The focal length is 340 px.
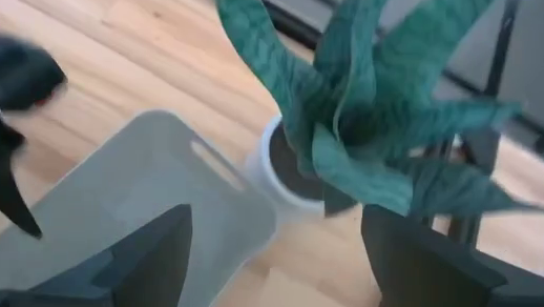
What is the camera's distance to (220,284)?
0.945 ft

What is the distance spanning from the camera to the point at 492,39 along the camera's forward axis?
1983 millimetres

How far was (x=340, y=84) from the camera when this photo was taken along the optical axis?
21.5cm

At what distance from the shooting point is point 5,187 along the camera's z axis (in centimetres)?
16.8

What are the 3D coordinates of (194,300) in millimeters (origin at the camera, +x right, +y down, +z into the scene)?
(-65, 122, 277)

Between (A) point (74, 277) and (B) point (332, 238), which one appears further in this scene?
(B) point (332, 238)

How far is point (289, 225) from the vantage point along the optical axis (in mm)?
348

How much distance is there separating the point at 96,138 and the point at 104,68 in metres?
0.08

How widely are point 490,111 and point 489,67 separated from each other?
2093 mm

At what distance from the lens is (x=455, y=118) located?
0.562ft

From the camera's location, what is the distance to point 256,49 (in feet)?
0.54

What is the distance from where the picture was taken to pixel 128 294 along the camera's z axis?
5.9 cm

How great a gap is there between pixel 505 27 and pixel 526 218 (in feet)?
6.79

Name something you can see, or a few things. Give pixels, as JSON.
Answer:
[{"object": "potted plant", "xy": [378, 113]}]

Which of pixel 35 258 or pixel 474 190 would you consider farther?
pixel 35 258

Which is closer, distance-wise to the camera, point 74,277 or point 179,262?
point 74,277

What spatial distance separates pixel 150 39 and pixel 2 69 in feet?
0.79

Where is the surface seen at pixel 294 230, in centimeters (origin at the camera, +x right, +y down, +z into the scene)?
(2.2, 7.9, 34.8)
